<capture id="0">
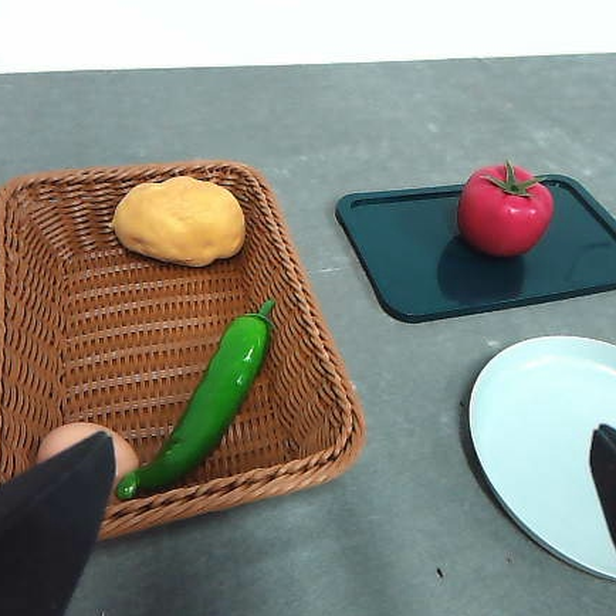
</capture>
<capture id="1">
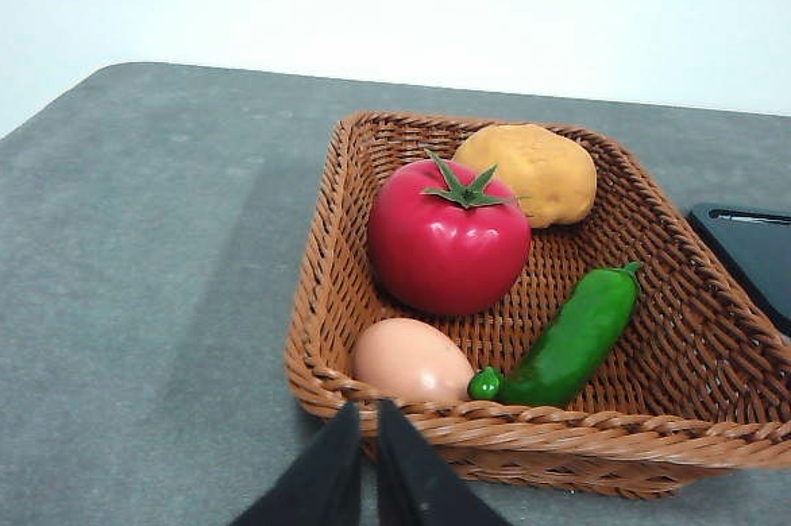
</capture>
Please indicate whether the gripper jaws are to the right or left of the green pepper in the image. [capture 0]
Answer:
Right.
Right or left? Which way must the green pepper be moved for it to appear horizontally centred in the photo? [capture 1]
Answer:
Left.
